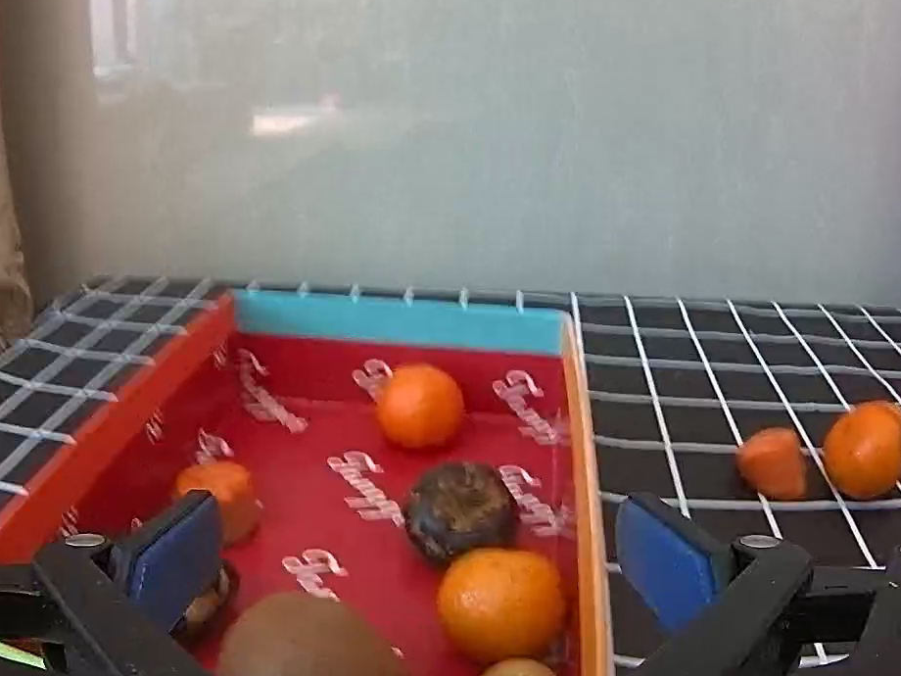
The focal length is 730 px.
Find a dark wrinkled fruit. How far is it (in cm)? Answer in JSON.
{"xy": [459, 509], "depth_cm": 24.1}
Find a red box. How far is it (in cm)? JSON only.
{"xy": [100, 424], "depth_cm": 22.9}
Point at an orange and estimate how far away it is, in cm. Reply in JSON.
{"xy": [420, 405], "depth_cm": 30.4}
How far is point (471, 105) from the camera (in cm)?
50.5
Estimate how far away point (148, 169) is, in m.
0.554
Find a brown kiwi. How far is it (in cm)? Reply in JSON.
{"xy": [315, 654], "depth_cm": 16.0}
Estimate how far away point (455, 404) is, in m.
0.310
